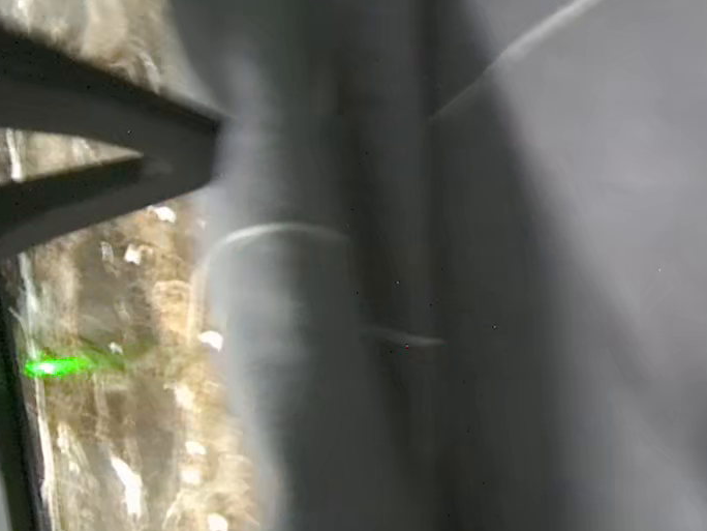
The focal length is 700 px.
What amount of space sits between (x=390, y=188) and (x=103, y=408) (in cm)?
21.4

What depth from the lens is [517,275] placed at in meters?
0.14

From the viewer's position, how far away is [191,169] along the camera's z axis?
14.6 centimetres

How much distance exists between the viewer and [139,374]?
0.30 m

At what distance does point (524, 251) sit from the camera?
0.467 feet

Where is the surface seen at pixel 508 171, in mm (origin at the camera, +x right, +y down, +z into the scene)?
(34, -19, 146)

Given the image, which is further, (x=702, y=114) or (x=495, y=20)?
(x=495, y=20)

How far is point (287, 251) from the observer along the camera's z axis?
14.2 cm

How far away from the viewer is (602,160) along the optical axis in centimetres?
12.6

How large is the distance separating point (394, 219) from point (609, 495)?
0.07 m

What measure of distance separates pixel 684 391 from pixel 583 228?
35mm

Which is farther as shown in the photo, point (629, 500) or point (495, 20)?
point (495, 20)

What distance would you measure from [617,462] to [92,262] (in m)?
0.27

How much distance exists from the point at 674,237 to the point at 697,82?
26 millimetres

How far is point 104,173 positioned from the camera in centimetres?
14.9

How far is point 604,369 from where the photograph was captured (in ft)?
0.42

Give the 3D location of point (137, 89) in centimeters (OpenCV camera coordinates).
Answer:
(-3.5, -2.9, 13.1)

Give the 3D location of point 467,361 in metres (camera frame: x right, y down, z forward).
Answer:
(0.027, 0.020, 0.157)

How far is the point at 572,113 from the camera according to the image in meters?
0.13

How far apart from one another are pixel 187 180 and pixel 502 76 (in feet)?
0.22
